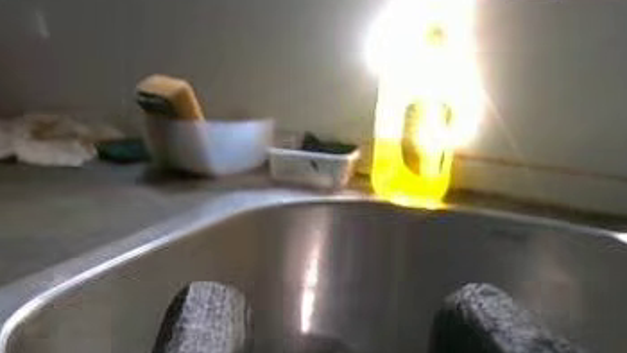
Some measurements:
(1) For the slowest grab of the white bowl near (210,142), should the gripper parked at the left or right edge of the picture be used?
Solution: Right
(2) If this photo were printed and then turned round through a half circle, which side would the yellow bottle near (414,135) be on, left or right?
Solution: Left
